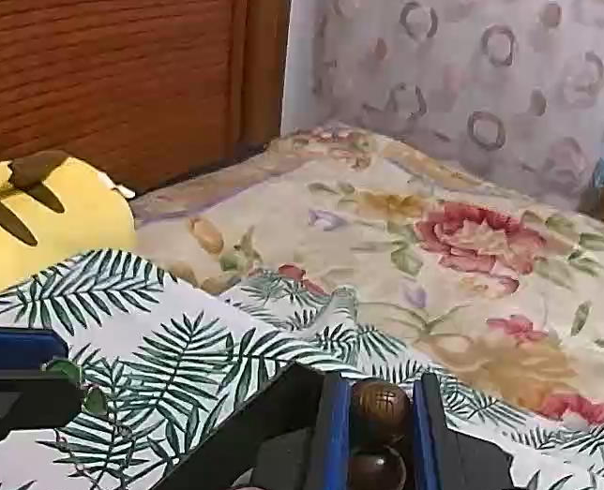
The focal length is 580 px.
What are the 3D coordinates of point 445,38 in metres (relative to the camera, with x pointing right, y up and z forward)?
(0.515, 0.765, 1.989)

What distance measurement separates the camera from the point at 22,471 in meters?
0.29

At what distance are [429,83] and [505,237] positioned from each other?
1.11 metres

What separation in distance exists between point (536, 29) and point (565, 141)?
416mm

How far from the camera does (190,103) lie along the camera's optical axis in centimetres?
127.7

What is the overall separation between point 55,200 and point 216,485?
1.871 ft

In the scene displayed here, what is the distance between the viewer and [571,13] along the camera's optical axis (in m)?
1.70

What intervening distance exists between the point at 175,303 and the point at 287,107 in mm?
2106

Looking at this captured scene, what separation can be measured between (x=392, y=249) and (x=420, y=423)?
3.303 feet

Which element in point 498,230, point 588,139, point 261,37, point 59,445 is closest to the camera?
point 59,445

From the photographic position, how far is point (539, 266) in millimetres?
1069

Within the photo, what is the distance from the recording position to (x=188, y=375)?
37.2 cm

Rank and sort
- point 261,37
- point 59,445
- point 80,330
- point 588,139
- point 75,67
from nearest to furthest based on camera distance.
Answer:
point 59,445 < point 80,330 < point 75,67 < point 261,37 < point 588,139

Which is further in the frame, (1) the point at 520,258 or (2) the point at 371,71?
(2) the point at 371,71

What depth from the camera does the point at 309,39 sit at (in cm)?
230.2

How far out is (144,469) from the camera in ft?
0.99

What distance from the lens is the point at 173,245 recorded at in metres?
0.94

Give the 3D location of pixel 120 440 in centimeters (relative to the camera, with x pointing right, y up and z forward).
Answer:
(-11.1, -11.5, 32.1)

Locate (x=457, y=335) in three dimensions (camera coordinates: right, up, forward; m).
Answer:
(0.236, -0.140, 0.855)

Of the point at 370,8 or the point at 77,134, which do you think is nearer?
the point at 77,134

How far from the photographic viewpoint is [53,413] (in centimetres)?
14.9

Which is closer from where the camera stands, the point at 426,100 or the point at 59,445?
the point at 59,445

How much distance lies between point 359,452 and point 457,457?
2.9 centimetres
